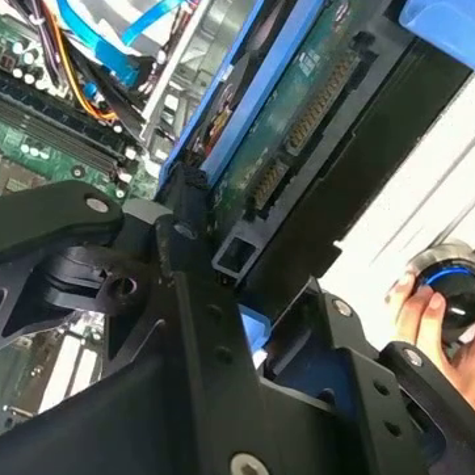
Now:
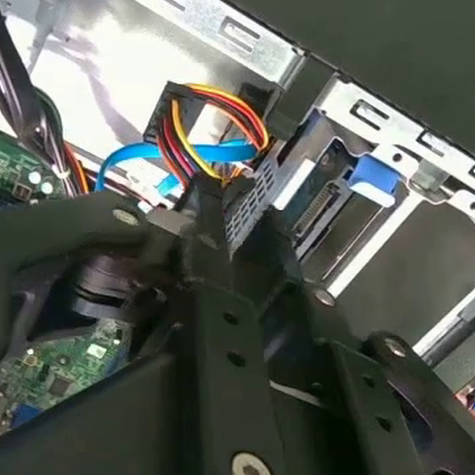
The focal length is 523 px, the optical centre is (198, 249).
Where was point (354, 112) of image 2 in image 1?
out of view
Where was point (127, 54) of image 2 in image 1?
out of view
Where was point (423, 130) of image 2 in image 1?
out of view
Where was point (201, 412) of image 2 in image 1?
on the gripper
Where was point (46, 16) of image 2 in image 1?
out of view
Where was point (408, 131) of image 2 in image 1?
out of view
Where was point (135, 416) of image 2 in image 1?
on the gripper
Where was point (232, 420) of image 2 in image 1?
on the gripper
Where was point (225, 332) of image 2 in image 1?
on the gripper
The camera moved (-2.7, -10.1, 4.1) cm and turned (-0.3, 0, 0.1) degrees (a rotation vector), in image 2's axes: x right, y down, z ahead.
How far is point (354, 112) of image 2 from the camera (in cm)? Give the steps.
In image 1: out of view, so can't triangulate
Estimated depth ≈ 15.8 cm
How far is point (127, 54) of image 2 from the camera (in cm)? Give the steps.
In image 1: out of view, so can't triangulate
Estimated depth ≈ 31.3 cm
